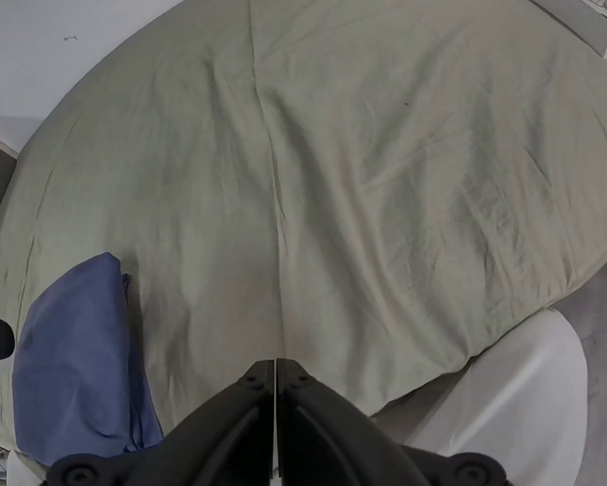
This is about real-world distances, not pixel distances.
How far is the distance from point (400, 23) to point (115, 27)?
99.7cm

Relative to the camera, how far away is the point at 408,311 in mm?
161

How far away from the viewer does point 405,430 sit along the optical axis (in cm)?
14.9

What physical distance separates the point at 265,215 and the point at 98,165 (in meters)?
0.32

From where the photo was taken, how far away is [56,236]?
0.31 m

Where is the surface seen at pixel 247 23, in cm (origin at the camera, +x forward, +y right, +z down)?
(37.4, -8.4, -37.5)

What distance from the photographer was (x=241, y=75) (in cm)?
30.0

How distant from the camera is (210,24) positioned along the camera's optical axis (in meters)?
0.43

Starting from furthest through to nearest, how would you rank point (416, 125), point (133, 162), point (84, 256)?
point (133, 162) → point (84, 256) → point (416, 125)

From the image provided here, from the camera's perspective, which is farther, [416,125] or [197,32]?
[197,32]

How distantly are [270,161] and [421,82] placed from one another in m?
0.17

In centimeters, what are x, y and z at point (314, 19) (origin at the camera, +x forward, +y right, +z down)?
(32.1, 2.6, -32.2)

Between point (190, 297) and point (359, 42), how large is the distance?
0.33 meters

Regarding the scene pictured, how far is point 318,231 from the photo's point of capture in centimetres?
19.4

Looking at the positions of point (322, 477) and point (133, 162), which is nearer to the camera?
point (322, 477)

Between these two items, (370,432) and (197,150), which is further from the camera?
(197,150)

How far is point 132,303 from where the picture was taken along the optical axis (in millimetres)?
219

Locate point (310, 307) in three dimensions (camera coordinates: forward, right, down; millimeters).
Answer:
(176, 5, 41)

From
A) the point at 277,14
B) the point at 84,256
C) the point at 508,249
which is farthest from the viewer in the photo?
the point at 277,14

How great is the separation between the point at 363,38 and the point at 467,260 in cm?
28.0

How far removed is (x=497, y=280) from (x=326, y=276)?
115 mm

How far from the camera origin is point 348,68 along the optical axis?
256 mm

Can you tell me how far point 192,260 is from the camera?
0.21 metres
